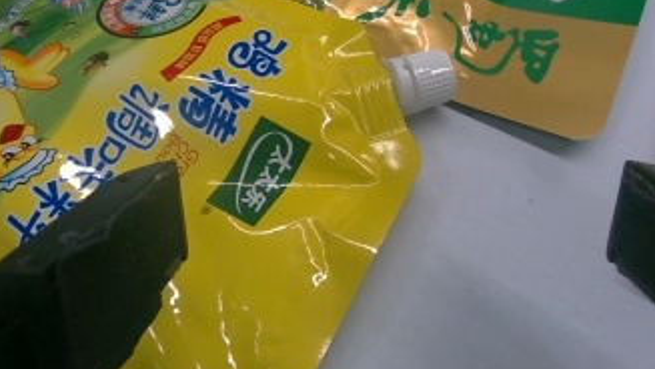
**Question:** If this photo were rotated 90 degrees counterclockwise, would the white cap at pixel [421, 71] be below or above the packet at pixel [127, 65]?
**Answer:** above

**Question:** An arrow in the image starts at the packet at pixel [127, 65] and ends at the white cap at pixel [421, 71]. Ignoring vertical movement, which way does it point, right or left?
**Answer:** right

